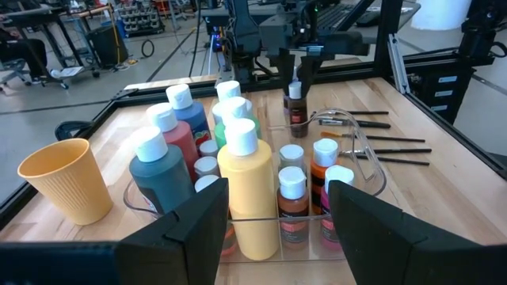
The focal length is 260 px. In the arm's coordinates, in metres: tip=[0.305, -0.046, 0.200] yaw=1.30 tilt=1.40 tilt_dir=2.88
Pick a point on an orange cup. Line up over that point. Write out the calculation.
Orange cup: at (66, 178)
Where the gripper would land: below the picture
Offset right in the picture ≈ -0.251 m
Offset up in the picture ≈ 0.165 m
Picture right, in the arm's axes = (cos(yaw), sin(yaw)) = (cos(1.30), sin(1.30)) = (0.267, 0.964)
Picture up, in the arm's axes = (-sin(yaw), cos(yaw)) = (-0.964, 0.267)
Move = offset right × picture right + offset up × picture up = -0.251 × (0.267, 0.964) + 0.165 × (-0.964, 0.267) = (-0.226, -0.198) m
Target = tip + move = (0.305, -0.046) + (-0.226, -0.198) = (0.079, -0.244) m
Length of the move = √((-0.226)² + (-0.198)²) = 0.300 m
Lined up before the move (within 0.02 m)? 0.300 ≥ 0.02, so no
